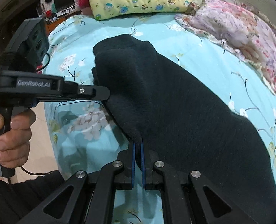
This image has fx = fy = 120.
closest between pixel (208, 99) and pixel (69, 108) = Pixel (208, 99).
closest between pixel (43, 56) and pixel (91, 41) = Pixel (43, 56).
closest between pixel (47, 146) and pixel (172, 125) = Pixel (172, 125).
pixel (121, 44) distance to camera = 20 centimeters.
